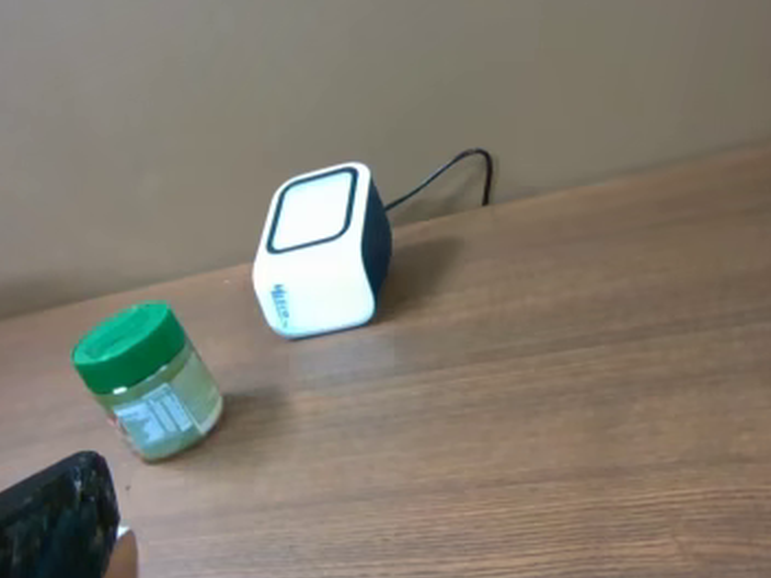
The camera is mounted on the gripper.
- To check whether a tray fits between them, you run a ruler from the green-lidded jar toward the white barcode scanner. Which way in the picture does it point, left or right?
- right
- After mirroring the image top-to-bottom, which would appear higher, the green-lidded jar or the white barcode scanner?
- the green-lidded jar
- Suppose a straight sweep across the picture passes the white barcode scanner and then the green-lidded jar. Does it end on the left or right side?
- left
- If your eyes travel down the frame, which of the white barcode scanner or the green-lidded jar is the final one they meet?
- the green-lidded jar
